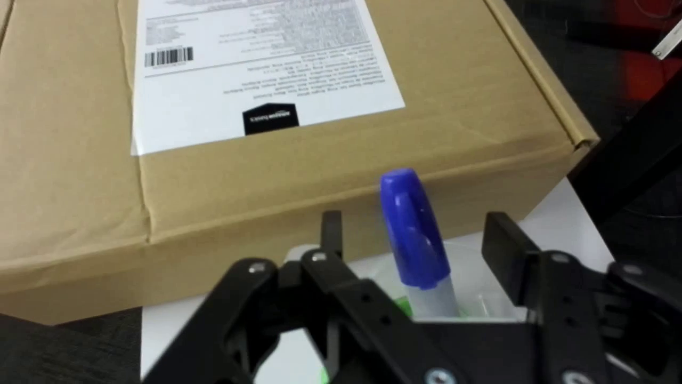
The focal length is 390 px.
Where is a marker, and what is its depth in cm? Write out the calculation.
Location: (418, 234)
Edge pixels: (393, 252), (442, 239)
Size in pixels = √((442 − 393)² + (252 − 239)²) = 51 px
Actual size ≈ 2.1 cm
Distance = focal length × actual size / size in pixels = 390 × 2.1 / 51 = 16.1 cm
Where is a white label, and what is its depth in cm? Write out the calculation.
Location: (256, 69)
Edge pixels: (135, 78), (377, 35)
Size in pixels = √((377 − 135)² + (78 − 35)²) = 246 px
Actual size ≈ 13.4 cm
Distance = focal length × actual size / size in pixels = 390 × 13.4 / 246 = 21.2 cm
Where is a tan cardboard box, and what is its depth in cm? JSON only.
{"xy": [266, 176], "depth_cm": 17.7}
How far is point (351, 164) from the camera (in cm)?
18.0
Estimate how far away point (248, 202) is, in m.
0.171
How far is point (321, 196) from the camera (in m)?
0.172
